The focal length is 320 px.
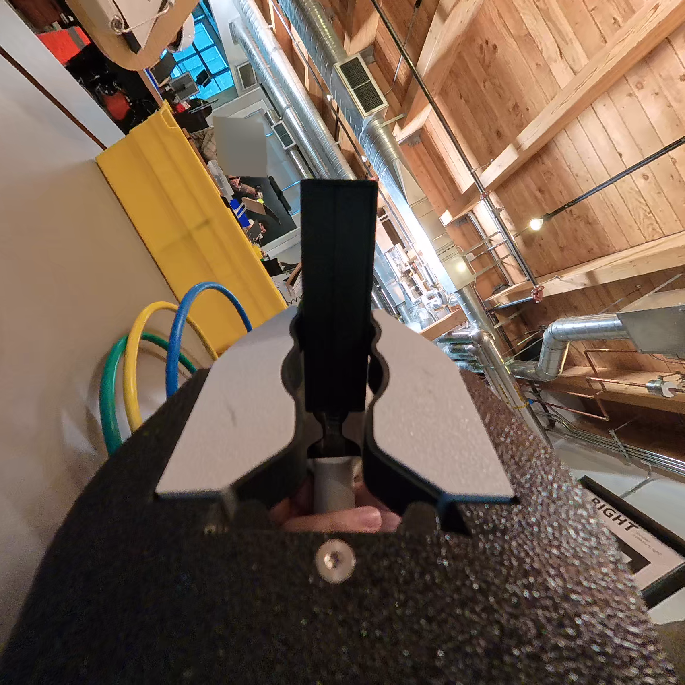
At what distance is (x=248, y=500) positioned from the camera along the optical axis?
0.065m

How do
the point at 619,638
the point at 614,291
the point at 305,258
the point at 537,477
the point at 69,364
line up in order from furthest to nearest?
the point at 614,291 > the point at 69,364 > the point at 305,258 > the point at 537,477 > the point at 619,638

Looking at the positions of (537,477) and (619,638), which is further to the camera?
(537,477)

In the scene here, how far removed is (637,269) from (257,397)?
315.1cm

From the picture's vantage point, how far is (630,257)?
241.4cm

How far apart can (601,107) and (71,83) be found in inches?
126.15

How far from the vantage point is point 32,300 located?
15.8 cm

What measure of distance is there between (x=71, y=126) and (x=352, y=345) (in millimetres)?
456

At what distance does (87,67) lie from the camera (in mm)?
1688

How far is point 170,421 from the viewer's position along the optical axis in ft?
0.250

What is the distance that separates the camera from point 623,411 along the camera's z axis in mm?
3402

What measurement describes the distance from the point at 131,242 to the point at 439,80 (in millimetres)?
4230

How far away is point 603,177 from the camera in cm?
258.4

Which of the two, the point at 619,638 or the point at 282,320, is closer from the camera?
the point at 619,638

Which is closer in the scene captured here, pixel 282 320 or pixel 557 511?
pixel 557 511

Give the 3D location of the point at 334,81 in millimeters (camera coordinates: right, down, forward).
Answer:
(-113, -3039, 3721)

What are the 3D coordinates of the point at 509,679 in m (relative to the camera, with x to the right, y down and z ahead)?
(0.020, 0.040, 0.040)

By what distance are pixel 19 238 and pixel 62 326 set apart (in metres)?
0.057

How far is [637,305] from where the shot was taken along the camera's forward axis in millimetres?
2117

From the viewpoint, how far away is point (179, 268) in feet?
1.202

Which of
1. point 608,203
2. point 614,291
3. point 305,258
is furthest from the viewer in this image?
point 614,291

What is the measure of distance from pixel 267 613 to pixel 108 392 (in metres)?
0.159

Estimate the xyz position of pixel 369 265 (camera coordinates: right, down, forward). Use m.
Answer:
(0.008, -0.026, 0.106)
